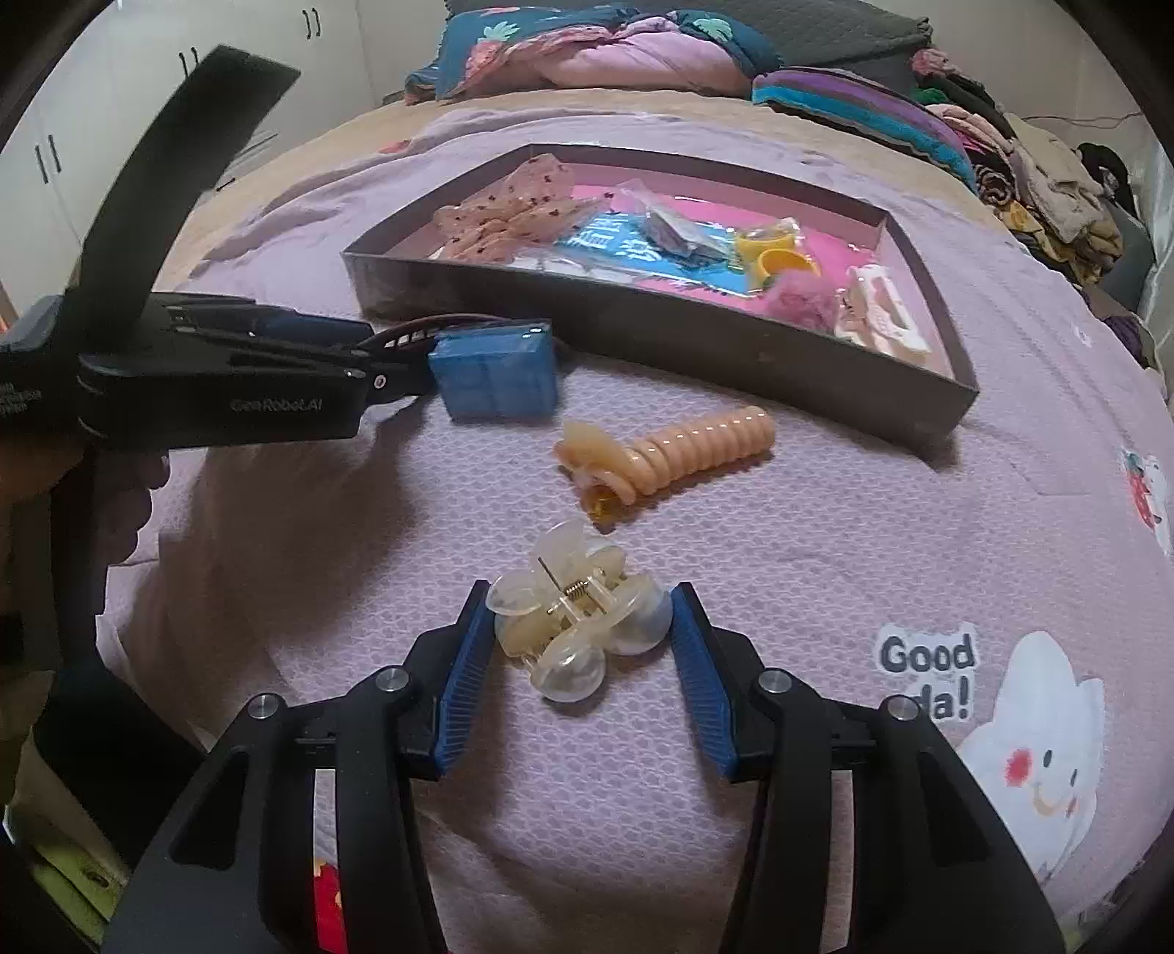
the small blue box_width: 44 mm.
